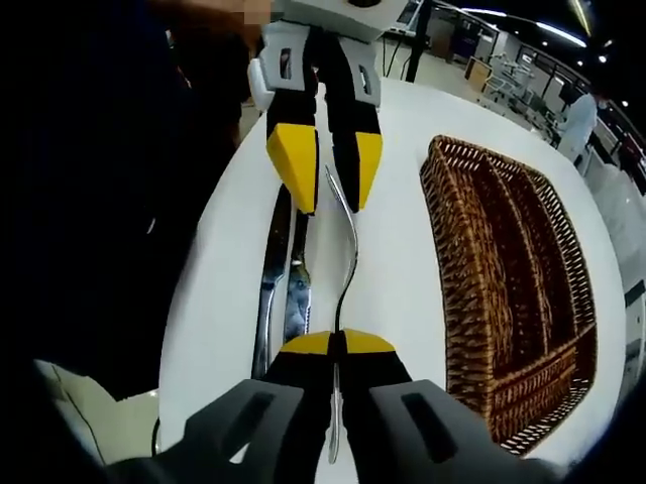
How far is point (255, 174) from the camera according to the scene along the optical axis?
9.10 inches

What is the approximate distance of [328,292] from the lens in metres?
0.170

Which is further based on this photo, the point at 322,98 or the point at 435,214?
the point at 322,98

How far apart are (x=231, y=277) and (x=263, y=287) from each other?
1.28 inches

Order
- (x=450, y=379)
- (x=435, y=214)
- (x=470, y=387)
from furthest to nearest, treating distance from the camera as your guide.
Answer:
(x=435, y=214) → (x=450, y=379) → (x=470, y=387)

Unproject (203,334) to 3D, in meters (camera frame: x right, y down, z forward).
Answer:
(-0.111, 0.084, 0.141)

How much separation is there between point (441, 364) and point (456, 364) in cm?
1.9

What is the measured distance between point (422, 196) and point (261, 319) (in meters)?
0.210

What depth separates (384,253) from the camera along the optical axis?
0.191 metres

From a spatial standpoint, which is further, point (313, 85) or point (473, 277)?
point (473, 277)

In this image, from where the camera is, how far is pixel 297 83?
0.093 metres

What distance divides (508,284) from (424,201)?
0.446ft

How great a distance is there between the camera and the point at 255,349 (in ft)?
0.461

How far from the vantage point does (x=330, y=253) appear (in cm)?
18.7

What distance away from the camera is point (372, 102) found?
11.9cm

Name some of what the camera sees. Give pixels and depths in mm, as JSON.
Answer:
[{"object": "silver fork", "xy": [354, 247], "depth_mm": 192}, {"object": "brown wicker basket", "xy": [441, 264], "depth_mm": 182}, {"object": "round white table", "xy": [398, 232], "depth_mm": 203}]

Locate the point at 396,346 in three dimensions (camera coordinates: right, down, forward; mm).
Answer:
(49, 90, 150)

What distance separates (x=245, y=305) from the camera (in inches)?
6.25
